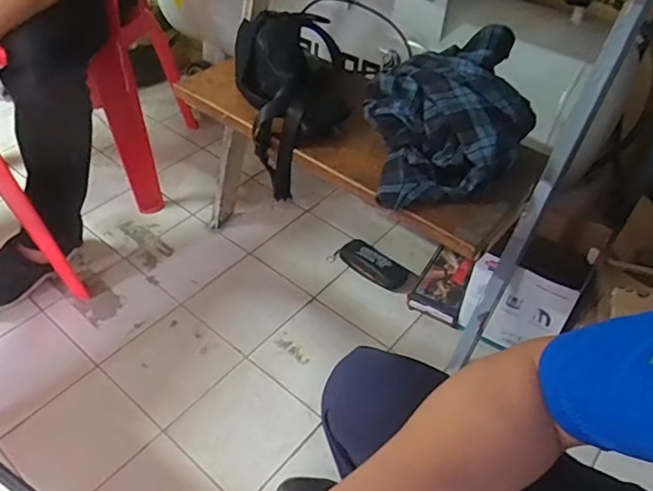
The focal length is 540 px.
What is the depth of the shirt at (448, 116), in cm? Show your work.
Edge pixels: (381, 136), (527, 99)
True size ≈ 22.5 cm
Size in pixels = √((527 - 381)² + (136 - 99)²) = 151 px
Depth = focal length · true size / size in pixels = 540 · 22.5 / 151 = 80.5 cm
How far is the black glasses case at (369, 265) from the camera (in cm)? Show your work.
Edge pixels: (342, 245), (403, 285)
True size ≈ 16.8 cm
Size in pixels = √((403 - 342)² + (285 - 245)²) = 73 px
Depth = focal length · true size / size in pixels = 540 · 16.8 / 73 = 124.3 cm
